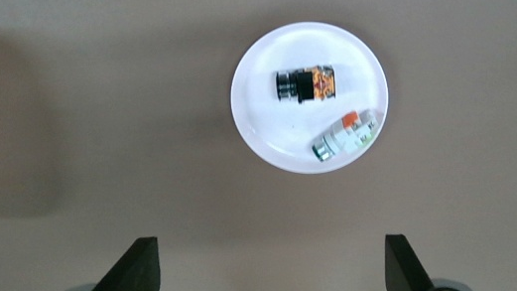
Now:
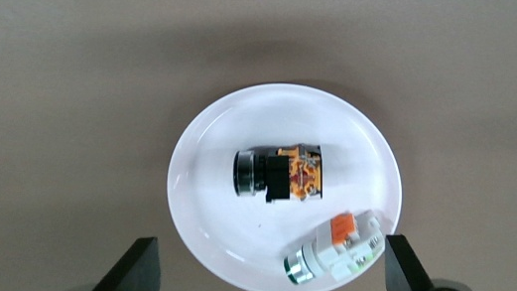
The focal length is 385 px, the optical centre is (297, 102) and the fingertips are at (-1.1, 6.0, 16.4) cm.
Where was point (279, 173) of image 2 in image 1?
[306, 85]
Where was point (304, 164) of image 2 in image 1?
[322, 75]
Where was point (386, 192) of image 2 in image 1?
[378, 95]
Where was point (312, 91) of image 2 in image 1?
[325, 27]
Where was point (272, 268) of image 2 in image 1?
[304, 157]
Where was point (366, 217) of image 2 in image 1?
[365, 112]
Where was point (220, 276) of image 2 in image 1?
[269, 161]
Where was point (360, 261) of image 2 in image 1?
[363, 139]
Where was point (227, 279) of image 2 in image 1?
[274, 163]
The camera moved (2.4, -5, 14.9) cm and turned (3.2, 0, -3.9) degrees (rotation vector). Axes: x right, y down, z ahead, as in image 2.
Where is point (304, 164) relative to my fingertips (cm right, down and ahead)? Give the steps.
Match in image 1: (322, 75)
Lens distortion: small
With the camera's turn undone = (322, 75) rotated by (-3.2, 0, 3.9) degrees = (323, 98)
Parallax in y = 98 - 164 = -66 px
Pixels from centre = 98 - 102 = -4 px
Depth = (focal length × move down - pixels from centre × move ahead) / parallax = (385 × (-5) - (-4) × 14.9) / (-66) = (-1925 - (-59.6)) / (-66) = -1865.4 / (-66) = 28.3 cm
Right of the camera = (x - centre x) × depth / focal length = (304 - 297) × 28.3 / 385 = 0.5 cm
Down from the camera = (y - centre y) × depth / focal length = (164 - 102) × 28.3 / 385 = 4.6 cm
Offset = (right, down, depth) - fingertips = (0.5, 4.6, 28.3) - (-1.1, 6.0, 16.4) = (1.6, -1.4, 11.9) cm
Between the fingers? no
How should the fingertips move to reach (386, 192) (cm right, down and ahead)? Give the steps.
Match in image 1: (378, 95)
Lens distortion: small
With the camera's turn undone = (378, 95) rotated by (-3.2, 0, 3.9) degrees = (378, 122)
Parallax in y = 122 - 192 = -70 px
Pixels from centre = 122 - 102 = 20 px
Depth = (focal length × move down - pixels from centre × move ahead) / parallax = (385 × (-5) - 20 × 14.9) / (-70) = (-1925 - 298) / (-70) = -2223 / (-70) = 31.8 cm
Right of the camera = (x - centre x) × depth / focal length = (386 - 297) × 31.8 / 385 = 7.4 cm
Down from the camera = (y - centre y) × depth / focal length = (192 - 102) × 31.8 / 385 = 7.4 cm
Offset = (right, down, depth) - fingertips = (7.4, 7.4, 31.8) - (-1.1, 6.0, 16.4) = (8.5, 1.4, 15.4) cm
Between the fingers? no
